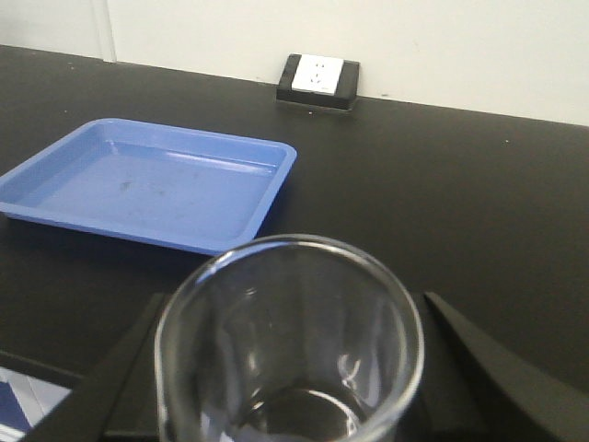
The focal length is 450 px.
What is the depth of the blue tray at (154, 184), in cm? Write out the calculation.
Real size ≈ 32.7 cm
Edges: (19, 164), (272, 202)
Size in the image = √((272 - 19)² + (202 - 164)²) = 256 px
Distance = focal length · real size / size in the image = 450 · 32.7 / 256 = 57.5 cm
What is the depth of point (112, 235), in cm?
48.0
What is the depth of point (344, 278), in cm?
11.4
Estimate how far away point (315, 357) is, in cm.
12.2
